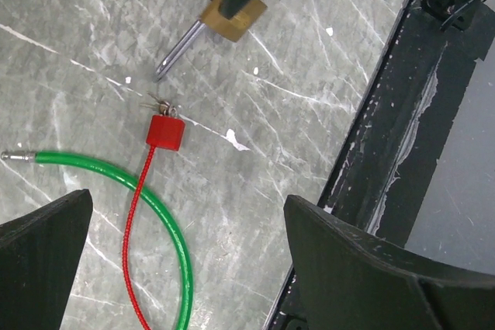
I need the approach-axis distance from the fingertips to the brass padlock near [230, 27]. Measure in centimeters.
20.5 centimetres
What's the sideways correction so the jaws line up with the brass padlock near [230, 27]? Measure in centimeters.
right: 3.0 centimetres
